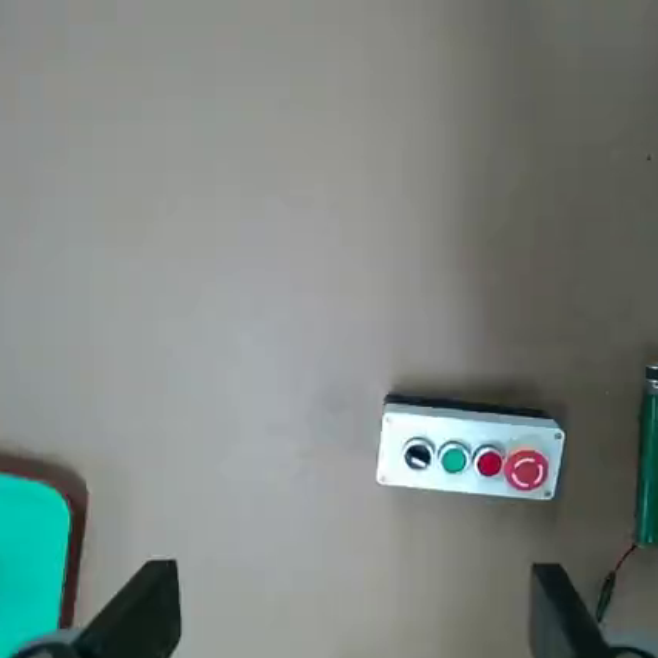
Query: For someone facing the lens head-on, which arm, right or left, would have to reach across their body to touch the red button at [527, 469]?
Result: right
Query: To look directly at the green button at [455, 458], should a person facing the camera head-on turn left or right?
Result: left
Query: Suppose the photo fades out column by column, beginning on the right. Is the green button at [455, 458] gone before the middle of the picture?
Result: yes
